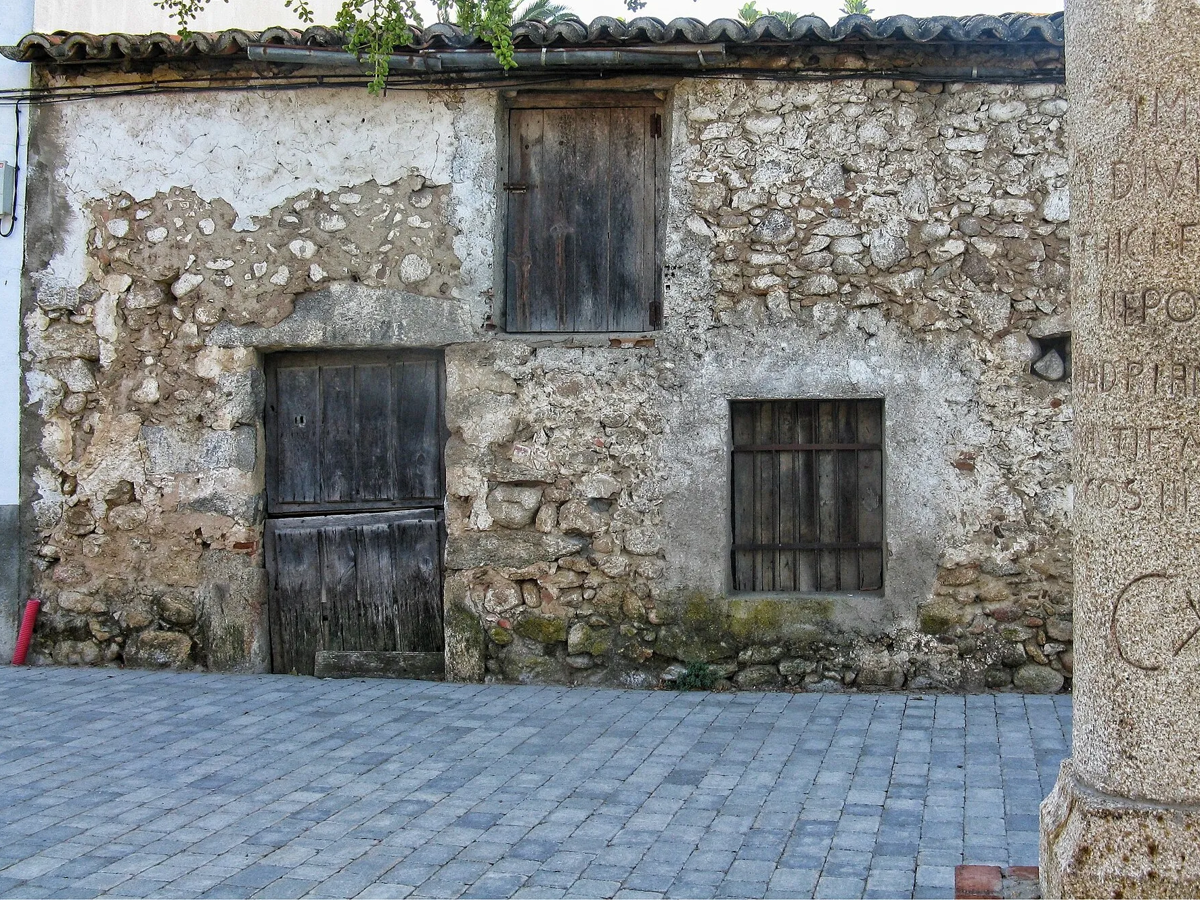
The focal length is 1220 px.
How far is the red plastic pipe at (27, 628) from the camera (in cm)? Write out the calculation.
Opposite edges: (34, 598), (16, 665)
Physical span: about 41.4 cm
Span in pixels = sqrt((34 - 16)^2 + (665 - 598)^2) = 69 px
Distance from the camera = focal length * physical span / span in pixels = 1220 * 41.4 / 69 = 732.0 cm
